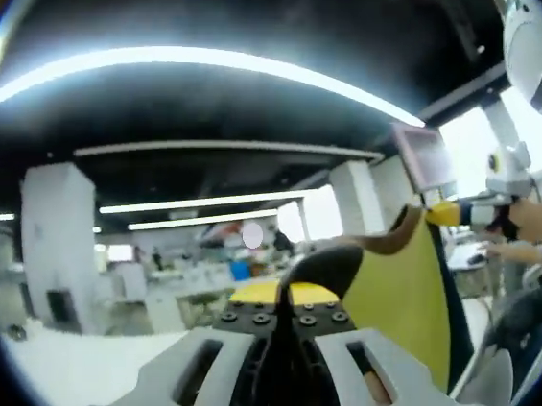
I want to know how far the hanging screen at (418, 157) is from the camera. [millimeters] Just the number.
714
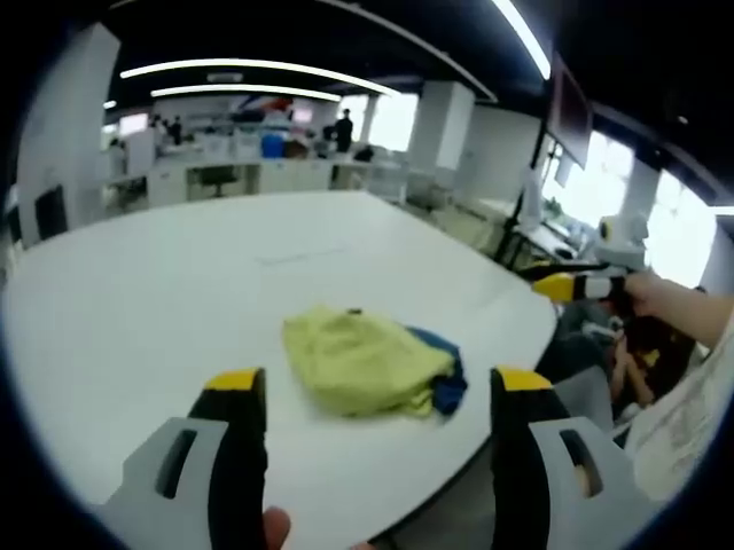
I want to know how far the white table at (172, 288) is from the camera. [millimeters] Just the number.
388
